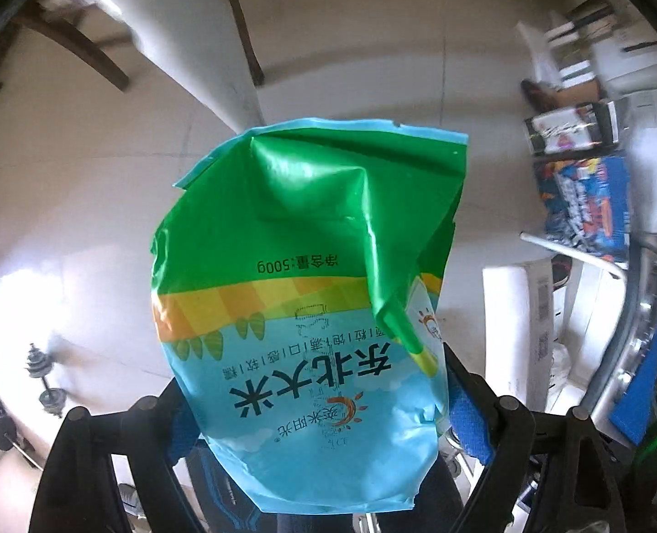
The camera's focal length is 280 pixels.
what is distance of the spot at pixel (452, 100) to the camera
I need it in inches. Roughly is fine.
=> About 22 inches.
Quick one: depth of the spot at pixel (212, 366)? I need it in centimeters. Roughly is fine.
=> About 7 centimeters.
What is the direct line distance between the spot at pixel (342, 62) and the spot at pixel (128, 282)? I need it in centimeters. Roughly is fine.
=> About 76 centimeters.
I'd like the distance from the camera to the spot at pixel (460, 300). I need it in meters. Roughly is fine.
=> About 0.65 meters.
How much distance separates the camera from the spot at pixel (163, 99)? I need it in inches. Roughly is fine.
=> About 20 inches.
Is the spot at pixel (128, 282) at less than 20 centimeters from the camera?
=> No.
